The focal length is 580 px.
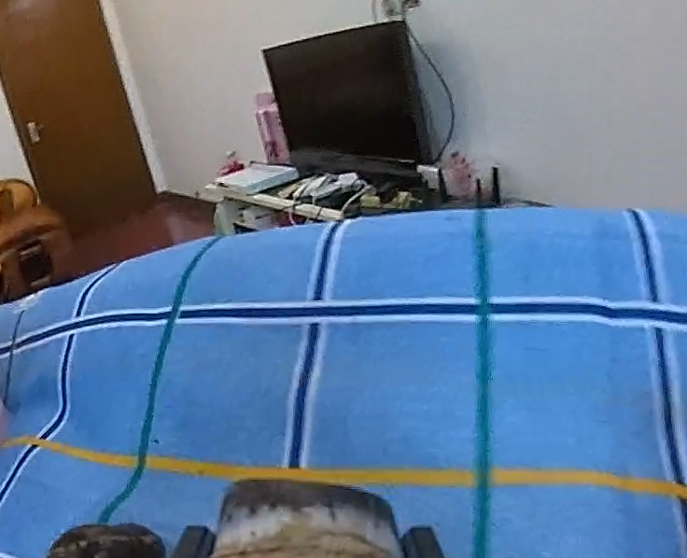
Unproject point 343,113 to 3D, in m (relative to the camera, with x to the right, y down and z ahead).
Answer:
(0.007, -0.569, 1.900)

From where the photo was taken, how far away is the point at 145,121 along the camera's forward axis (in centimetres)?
422.1

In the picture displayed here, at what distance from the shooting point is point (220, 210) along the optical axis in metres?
2.593

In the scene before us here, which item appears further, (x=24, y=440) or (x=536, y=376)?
(x=24, y=440)

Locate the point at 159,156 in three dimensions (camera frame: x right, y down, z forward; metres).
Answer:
(-1.408, -1.004, 4.270)

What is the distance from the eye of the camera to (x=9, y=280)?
2789 millimetres

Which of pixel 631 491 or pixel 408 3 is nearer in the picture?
pixel 631 491

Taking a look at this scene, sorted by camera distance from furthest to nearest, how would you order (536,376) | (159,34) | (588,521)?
(159,34)
(536,376)
(588,521)

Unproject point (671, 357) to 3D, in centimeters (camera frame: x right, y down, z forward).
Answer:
(13.8, 2.6, 21.1)

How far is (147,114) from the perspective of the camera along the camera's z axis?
4.145 metres

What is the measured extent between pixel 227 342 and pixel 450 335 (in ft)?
0.348

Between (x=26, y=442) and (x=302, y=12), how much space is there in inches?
84.50

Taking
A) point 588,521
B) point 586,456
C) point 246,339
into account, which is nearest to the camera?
point 588,521

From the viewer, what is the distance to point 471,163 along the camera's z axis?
5.227ft

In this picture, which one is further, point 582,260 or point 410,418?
point 582,260

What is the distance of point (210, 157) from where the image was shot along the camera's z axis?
3437mm

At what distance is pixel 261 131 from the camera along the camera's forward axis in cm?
248.9

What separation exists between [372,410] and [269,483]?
12.7cm

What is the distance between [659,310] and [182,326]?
22.9 centimetres

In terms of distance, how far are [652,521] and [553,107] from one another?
139.5cm

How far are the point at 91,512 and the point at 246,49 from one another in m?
2.636

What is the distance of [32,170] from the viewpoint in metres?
3.797

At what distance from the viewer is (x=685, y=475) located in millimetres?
179
